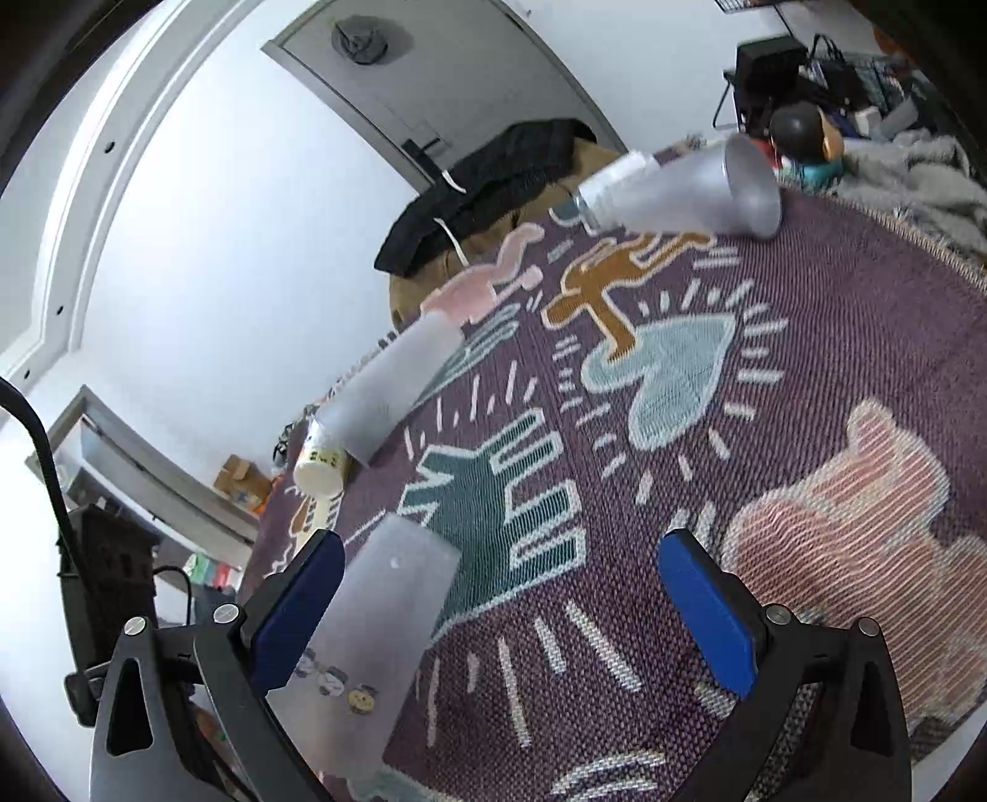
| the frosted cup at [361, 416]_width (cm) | 6.8 |
